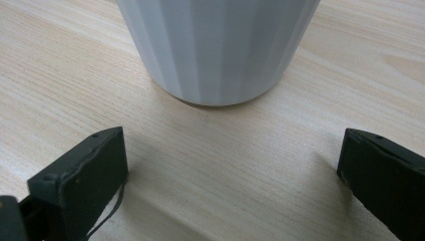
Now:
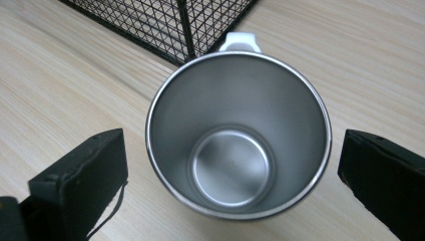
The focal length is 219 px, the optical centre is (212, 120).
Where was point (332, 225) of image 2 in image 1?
[380, 108]
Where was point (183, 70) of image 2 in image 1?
out of view
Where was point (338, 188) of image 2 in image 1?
[375, 64]
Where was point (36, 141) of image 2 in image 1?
out of view
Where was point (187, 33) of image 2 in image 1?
out of view
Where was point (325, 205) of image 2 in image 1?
[363, 85]
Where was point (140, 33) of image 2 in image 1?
out of view
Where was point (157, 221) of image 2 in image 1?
hidden
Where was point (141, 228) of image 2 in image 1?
hidden
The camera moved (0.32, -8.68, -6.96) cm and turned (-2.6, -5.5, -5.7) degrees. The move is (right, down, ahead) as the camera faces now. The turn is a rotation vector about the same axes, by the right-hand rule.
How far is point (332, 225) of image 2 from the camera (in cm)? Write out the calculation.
Match in image 1: (380, 108)
Lens distortion: small
Without the rotation = (380, 108) rotated by (2.6, 5.5, 5.7) degrees = (417, 116)
Disparity in y = 116 - 225 = -109 px
Pixels from centre = 116 - 120 = -4 px
Depth = (focal length * move down - pixels from centre * move ahead) / disparity = (219 * (-8.68) - (-4) * (-6.96)) / (-109) = (-1900.92 - 27.84) / (-109) = -1928.76 / (-109) = 17.7 cm
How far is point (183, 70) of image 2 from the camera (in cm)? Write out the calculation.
Match in image 1: out of view, so can't triangulate
Depth: about 10.4 cm
